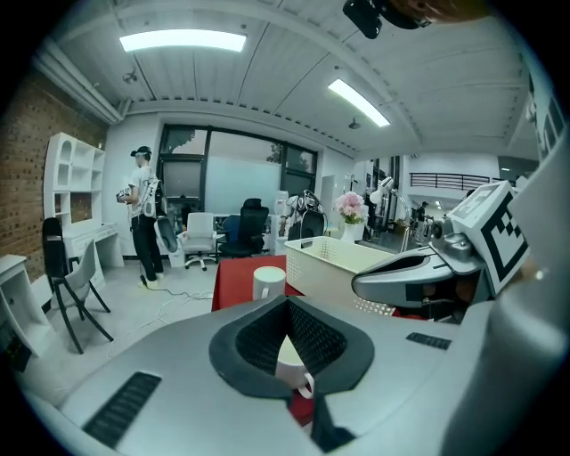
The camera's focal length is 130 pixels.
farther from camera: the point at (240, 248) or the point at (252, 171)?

the point at (252, 171)

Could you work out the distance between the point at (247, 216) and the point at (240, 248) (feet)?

2 feet

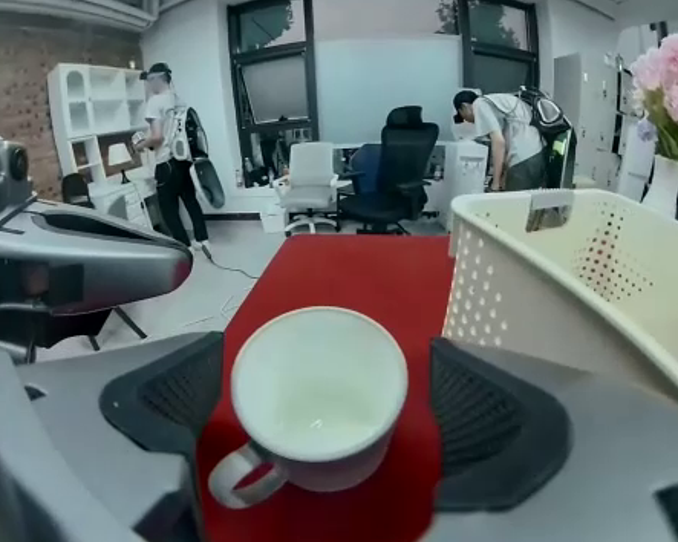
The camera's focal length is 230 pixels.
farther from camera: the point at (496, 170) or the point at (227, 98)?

the point at (227, 98)

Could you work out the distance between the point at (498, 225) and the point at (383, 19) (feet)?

9 feet

